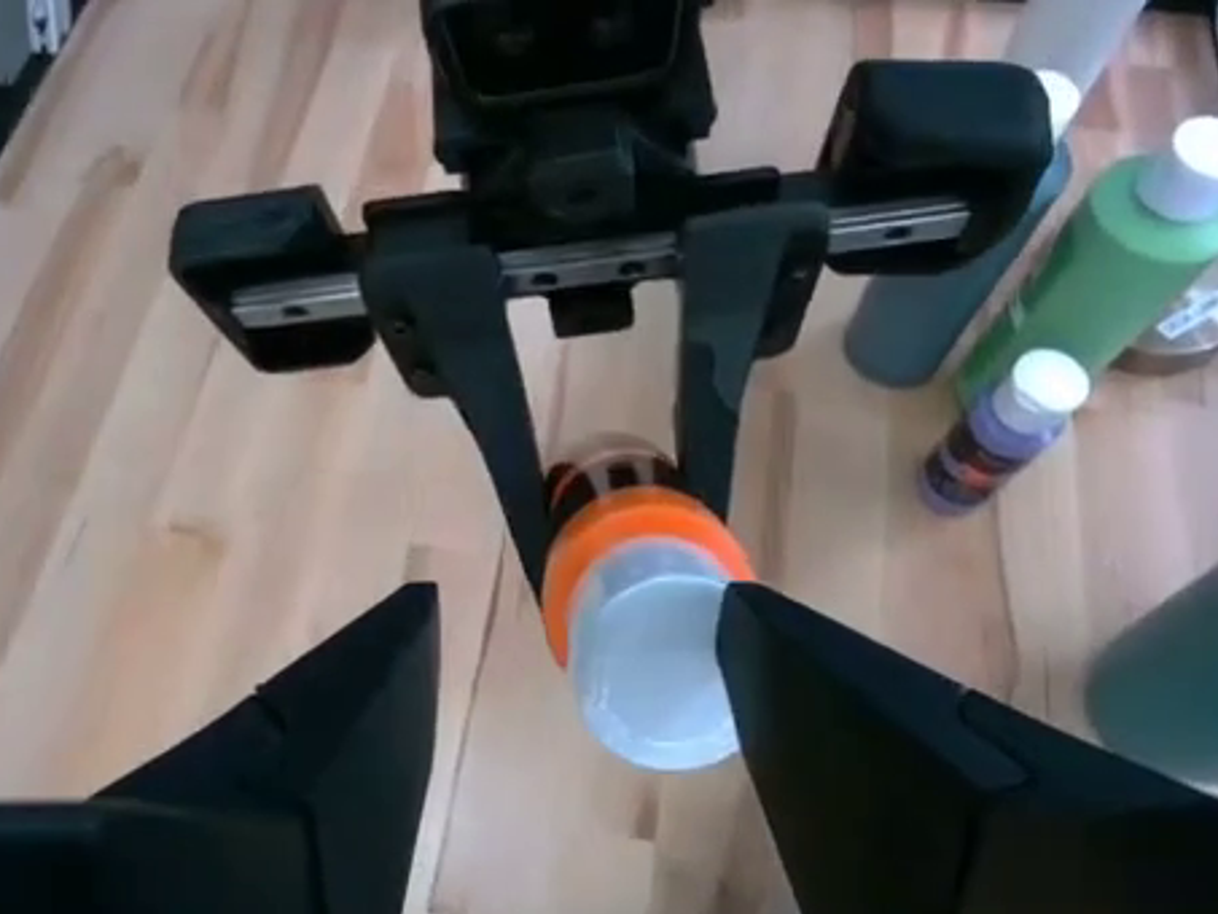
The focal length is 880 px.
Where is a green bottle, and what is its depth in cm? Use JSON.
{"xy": [1154, 224], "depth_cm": 30.3}
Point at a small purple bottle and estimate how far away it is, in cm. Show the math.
Location: (1012, 428)
Opposite edges: (973, 405), (1028, 461)
Size in pixels = √((1028 - 973)² + (461 - 405)²) = 78 px
Actual size ≈ 3.1 cm
Depth = focal length × actual size / size in pixels = 880 × 3.1 / 78 = 35.0 cm
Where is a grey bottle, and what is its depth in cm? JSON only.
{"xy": [915, 310], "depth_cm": 39.0}
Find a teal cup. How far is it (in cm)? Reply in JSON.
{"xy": [1197, 713], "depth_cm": 29.0}
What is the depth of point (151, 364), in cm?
47.3
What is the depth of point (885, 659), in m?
0.08
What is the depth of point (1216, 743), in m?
0.29
